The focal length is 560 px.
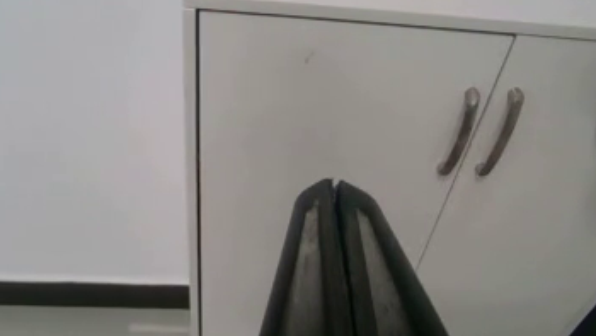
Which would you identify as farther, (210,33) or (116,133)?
(116,133)

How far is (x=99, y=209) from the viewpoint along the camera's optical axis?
88.0cm

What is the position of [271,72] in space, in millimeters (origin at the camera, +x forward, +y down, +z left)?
(425, -70, 20)

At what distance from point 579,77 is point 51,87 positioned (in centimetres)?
61.9

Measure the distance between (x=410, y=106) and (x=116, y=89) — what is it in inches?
17.43

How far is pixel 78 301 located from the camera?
1.009 metres

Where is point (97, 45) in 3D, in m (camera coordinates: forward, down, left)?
(0.706, -0.152, 0.250)

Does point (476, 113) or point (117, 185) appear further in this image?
point (117, 185)

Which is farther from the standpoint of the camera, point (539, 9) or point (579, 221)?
point (579, 221)

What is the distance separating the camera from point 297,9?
39.5cm

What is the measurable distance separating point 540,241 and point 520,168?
4.76 inches

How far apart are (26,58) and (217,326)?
1.357ft

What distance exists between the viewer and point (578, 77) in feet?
1.515

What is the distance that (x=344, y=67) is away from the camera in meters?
0.431

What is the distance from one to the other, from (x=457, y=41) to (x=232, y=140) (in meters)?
0.189

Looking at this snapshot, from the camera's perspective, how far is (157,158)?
2.704 ft

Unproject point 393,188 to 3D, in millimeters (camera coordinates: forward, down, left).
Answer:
(520, 19, -89)

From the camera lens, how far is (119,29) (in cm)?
69.6

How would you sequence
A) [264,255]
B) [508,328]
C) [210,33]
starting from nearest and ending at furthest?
[210,33] < [264,255] < [508,328]

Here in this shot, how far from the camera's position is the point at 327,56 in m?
0.423

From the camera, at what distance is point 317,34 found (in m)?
0.411

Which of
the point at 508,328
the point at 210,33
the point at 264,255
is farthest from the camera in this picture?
the point at 508,328

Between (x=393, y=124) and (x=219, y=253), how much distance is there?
21.4cm
